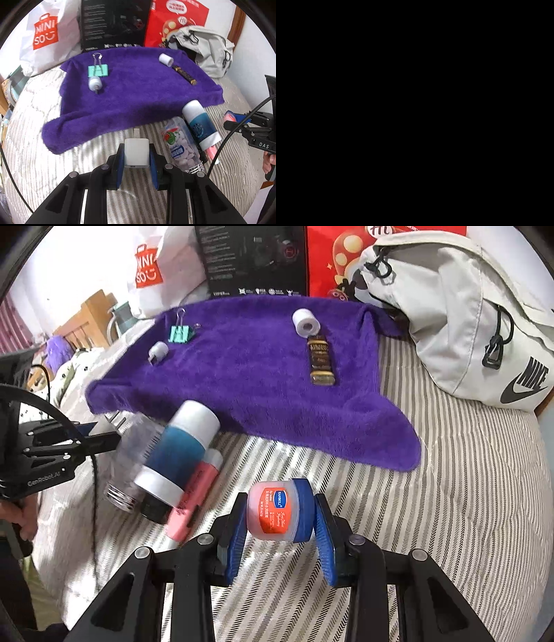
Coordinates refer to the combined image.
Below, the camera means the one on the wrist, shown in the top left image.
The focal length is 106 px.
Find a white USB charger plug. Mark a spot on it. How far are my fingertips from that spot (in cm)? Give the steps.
Where the fingertips would meet: at (136, 147), depth ≈ 13.1 cm
White USB charger plug: at (136, 152), depth ≈ 10.2 cm
Ahead = object depth - fingertip depth = 10.2 - 13.1 = -2.9 cm
Right of the fingertips ≈ 0.1 cm
Down from the fingertips ≈ -0.2 cm
Straight-line distance = √(ahead² + right² + down²) = √((-2.9)² + 0.1² + (-0.2)²) = 2.9 cm
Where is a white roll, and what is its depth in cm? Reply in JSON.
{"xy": [166, 59], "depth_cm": 24.4}
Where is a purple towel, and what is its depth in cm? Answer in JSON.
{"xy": [138, 96], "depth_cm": 18.6}
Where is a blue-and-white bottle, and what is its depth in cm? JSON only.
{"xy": [201, 125], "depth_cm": 13.0}
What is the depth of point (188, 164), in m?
0.11
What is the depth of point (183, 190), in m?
0.05
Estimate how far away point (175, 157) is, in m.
0.12
